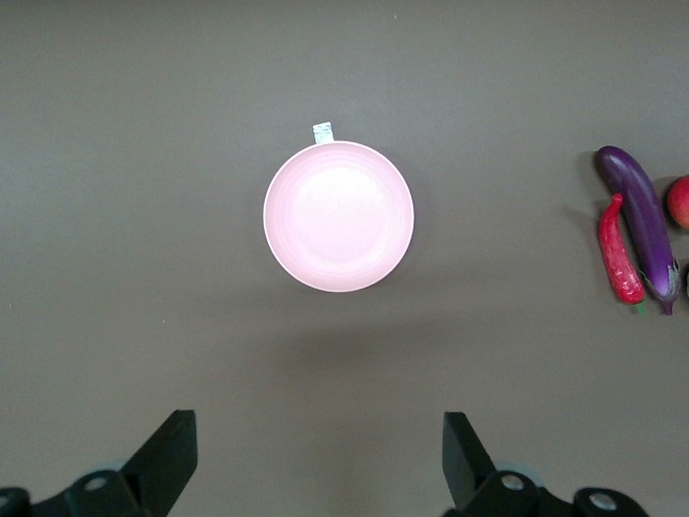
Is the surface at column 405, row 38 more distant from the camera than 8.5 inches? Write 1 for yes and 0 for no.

1

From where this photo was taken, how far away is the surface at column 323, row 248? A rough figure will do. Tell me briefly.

Looks like 23 inches.

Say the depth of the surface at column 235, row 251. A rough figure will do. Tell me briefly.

Roughly 23 inches.

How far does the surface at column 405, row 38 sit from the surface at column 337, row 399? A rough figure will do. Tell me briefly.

They're about 20 inches apart.

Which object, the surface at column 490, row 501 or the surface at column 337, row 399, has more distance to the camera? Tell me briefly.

the surface at column 337, row 399

